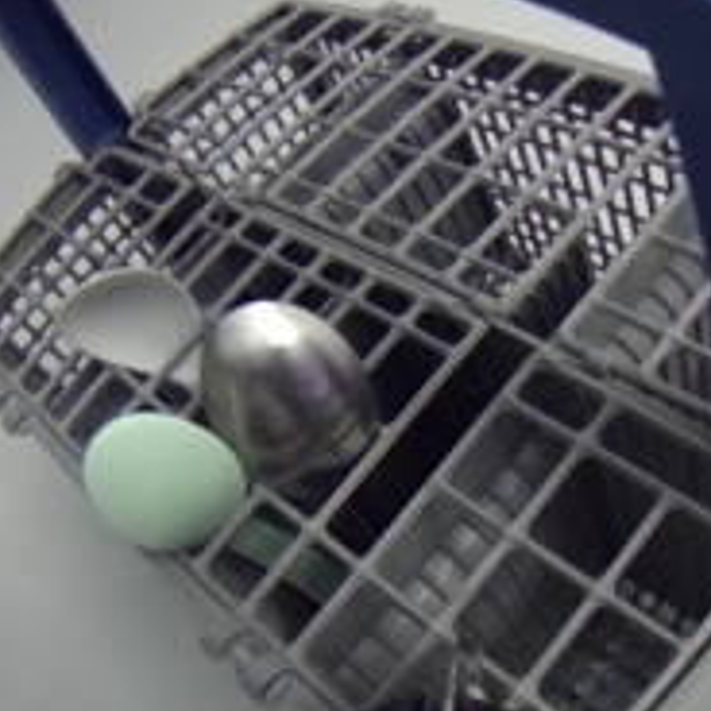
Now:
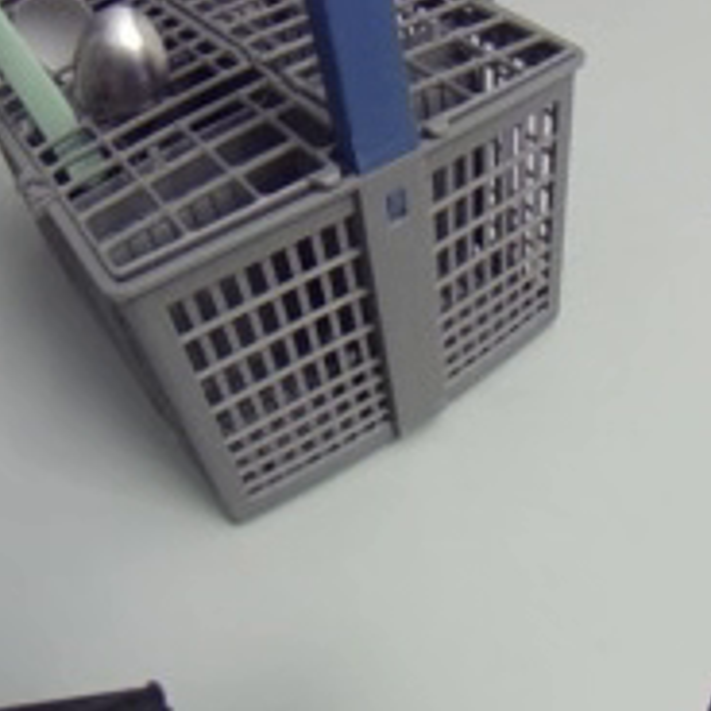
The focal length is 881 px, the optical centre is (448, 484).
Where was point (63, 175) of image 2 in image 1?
[273, 611]
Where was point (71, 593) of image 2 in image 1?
out of view
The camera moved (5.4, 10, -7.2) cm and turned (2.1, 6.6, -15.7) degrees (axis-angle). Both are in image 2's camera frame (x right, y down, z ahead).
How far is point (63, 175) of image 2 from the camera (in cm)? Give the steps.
In image 1: (273, 611)
Lens distortion: too large to triangulate
Depth by eye: about 21.7 cm
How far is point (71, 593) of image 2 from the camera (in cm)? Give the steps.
In image 1: out of view, so can't triangulate
Depth by eye: about 28.0 cm
